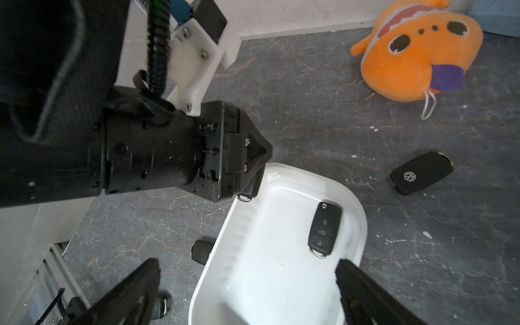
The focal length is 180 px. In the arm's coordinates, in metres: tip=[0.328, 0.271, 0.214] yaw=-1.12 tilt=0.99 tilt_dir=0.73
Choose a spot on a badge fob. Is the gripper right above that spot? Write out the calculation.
Badge fob: at (420, 172)
Going straight down, the gripper lands at: (304, 263)
Gap right in the image ≈ 0.159 m
Gap up in the image ≈ 0.099 m
Image right, in the arm's axes = (cos(yaw), sin(yaw)) = (cos(-1.12), sin(-1.12)) = (0.436, -0.900)
Image up, in the arm's axes = (-sin(yaw), cos(yaw)) = (0.900, 0.436)
Move = gap right × image right + gap up × image up = 0.159 × (0.436, -0.900) + 0.099 × (0.900, 0.436) = (0.158, -0.100) m
Goal = tip + move = (0.328, 0.271) + (0.158, -0.100) = (0.486, 0.171) m
Length of the move = √(0.158² + (-0.100)²) = 0.187 m
Lined up (within 0.02 m)? 0.187 ≥ 0.02, so no
